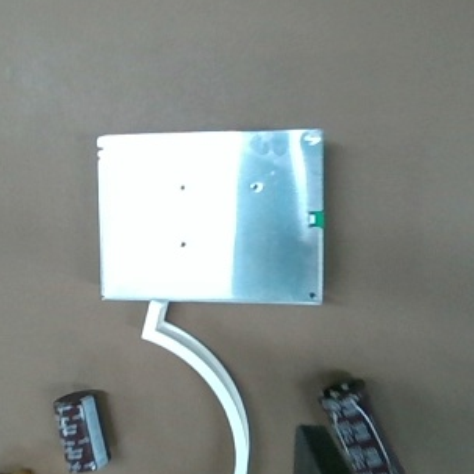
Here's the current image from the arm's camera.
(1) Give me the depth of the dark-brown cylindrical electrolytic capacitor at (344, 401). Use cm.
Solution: 35.2cm.
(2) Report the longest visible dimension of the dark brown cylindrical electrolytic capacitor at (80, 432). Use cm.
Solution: 4.9cm.
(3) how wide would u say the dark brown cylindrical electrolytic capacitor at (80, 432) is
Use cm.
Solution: 2.9cm.
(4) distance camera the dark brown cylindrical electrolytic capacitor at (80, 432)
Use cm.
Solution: 39.0cm.
